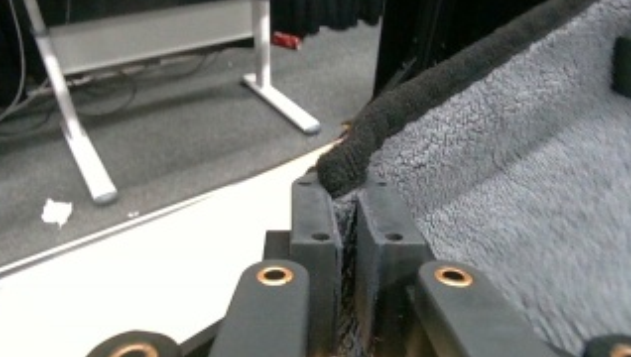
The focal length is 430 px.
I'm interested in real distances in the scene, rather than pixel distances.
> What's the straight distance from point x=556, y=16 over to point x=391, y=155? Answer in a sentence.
distance from point x=556, y=16 to point x=391, y=155 is roughly 8.5 centimeters
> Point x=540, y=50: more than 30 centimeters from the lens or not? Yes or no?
No.
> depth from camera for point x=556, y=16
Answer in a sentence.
In this image, the depth of point x=556, y=16 is roughly 14.8 centimeters.
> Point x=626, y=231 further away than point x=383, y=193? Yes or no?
Yes.
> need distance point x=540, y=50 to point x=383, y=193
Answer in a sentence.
As the crow flies, point x=540, y=50 to point x=383, y=193 is 8.0 centimeters.
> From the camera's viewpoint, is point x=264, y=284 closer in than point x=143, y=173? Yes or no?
Yes.
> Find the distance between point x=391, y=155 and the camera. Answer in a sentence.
The picture puts point x=391, y=155 at a depth of 11.4 centimeters.
